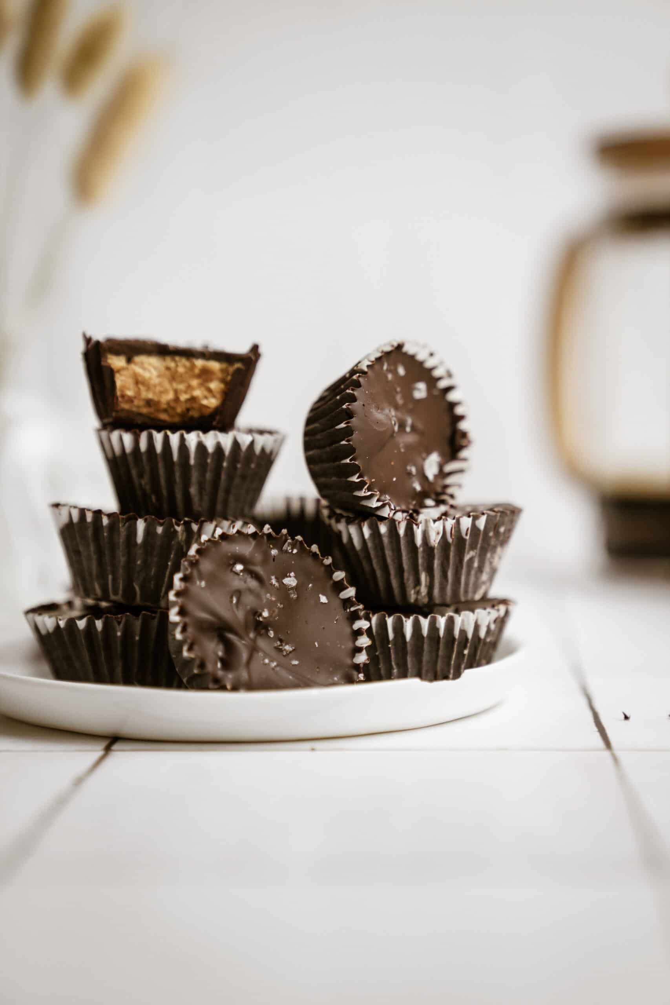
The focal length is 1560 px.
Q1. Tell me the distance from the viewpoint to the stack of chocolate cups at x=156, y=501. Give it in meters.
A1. 0.43 m

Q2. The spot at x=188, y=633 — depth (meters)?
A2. 0.38 m

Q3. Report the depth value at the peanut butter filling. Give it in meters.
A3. 0.42 m

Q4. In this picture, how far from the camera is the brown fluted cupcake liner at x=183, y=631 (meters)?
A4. 0.38 m

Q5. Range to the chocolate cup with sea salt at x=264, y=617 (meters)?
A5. 0.38 m

